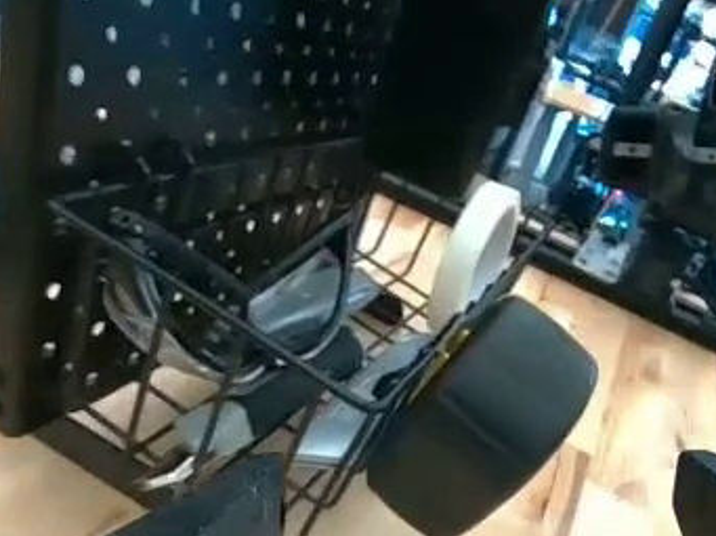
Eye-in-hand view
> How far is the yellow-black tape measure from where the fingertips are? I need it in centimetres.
11.8 cm
